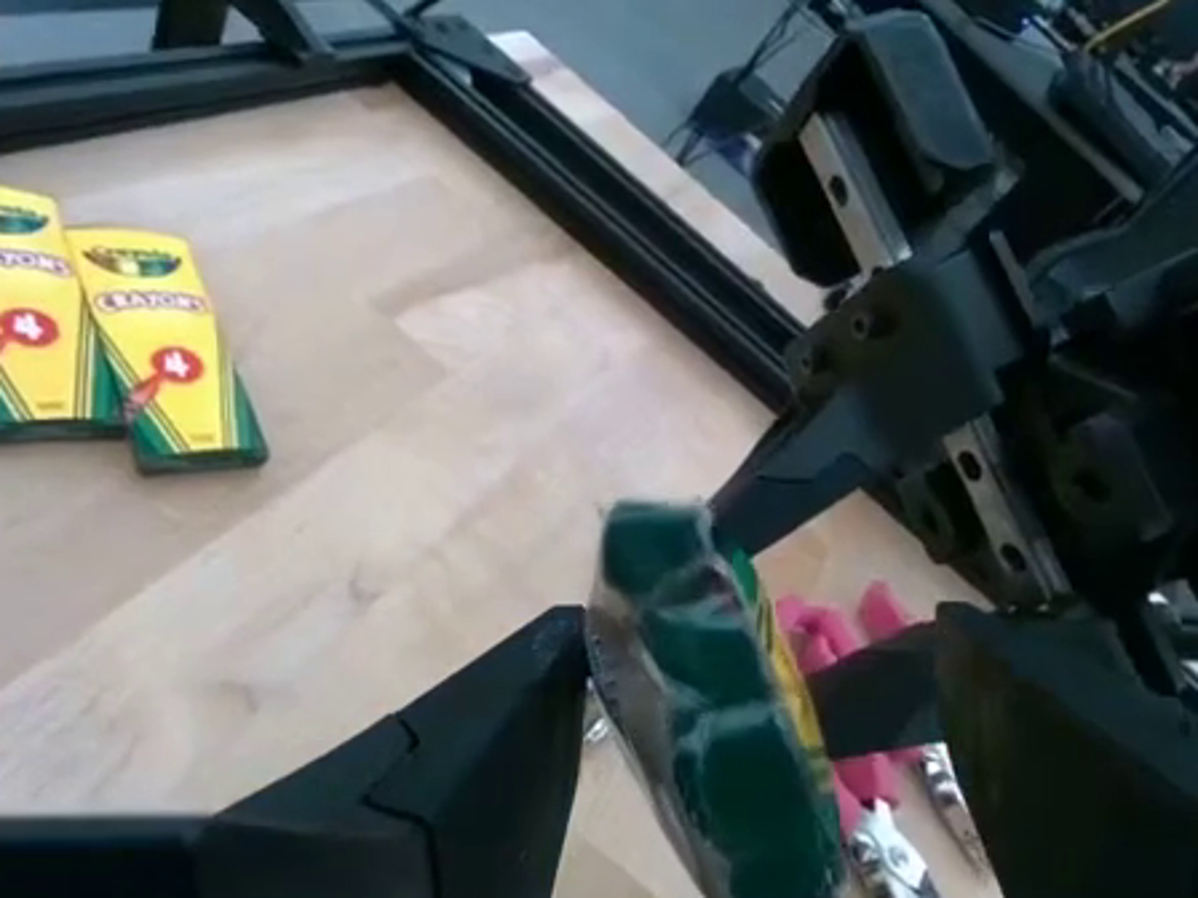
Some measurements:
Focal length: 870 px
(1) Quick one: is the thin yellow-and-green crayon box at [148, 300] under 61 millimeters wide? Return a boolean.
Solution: True
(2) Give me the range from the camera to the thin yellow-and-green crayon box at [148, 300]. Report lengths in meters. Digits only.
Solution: 0.286
